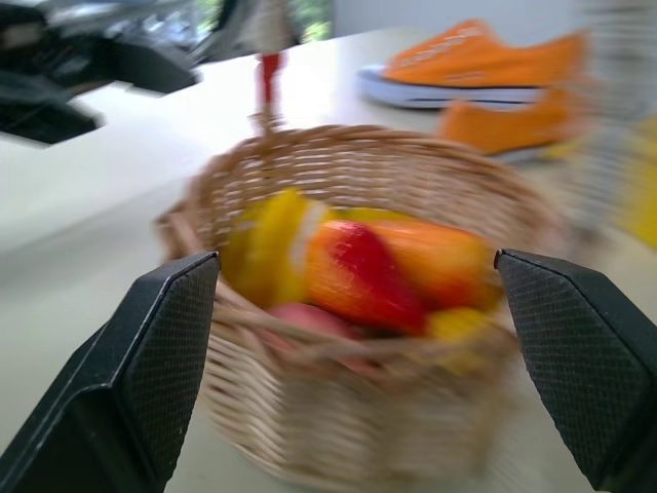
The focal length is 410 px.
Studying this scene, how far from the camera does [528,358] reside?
8.8 cm

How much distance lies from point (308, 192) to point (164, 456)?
23.0cm

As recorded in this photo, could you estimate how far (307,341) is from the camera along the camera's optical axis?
0.409 feet

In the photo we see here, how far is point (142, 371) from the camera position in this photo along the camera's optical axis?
0.061 m

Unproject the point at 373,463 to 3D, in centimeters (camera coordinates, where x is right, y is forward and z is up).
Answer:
(2.0, 15.9, -8.6)

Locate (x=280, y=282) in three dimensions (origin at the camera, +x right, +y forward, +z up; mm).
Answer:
(-24, 225, -20)

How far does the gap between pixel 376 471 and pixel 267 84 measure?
19.6cm

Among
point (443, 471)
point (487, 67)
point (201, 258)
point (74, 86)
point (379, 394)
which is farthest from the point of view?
point (487, 67)

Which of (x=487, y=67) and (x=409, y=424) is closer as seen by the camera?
(x=409, y=424)

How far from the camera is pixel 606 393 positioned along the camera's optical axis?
63 mm

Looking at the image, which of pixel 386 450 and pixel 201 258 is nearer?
pixel 201 258

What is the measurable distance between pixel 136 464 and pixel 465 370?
0.318ft

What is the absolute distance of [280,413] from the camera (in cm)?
14.9

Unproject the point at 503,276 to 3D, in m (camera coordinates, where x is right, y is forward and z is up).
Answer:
(0.046, 0.103, -0.008)

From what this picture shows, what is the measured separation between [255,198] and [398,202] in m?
0.103

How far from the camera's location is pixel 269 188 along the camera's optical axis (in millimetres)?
264

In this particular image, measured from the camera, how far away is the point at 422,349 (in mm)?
122

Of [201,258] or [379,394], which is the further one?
[379,394]

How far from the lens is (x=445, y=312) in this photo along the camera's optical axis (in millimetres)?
217

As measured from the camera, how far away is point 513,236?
0.228 m

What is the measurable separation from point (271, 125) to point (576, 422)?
0.699 feet

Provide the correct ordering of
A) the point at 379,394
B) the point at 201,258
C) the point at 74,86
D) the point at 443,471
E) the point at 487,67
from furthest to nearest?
the point at 487,67, the point at 74,86, the point at 443,471, the point at 379,394, the point at 201,258

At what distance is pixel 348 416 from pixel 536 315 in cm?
7.8
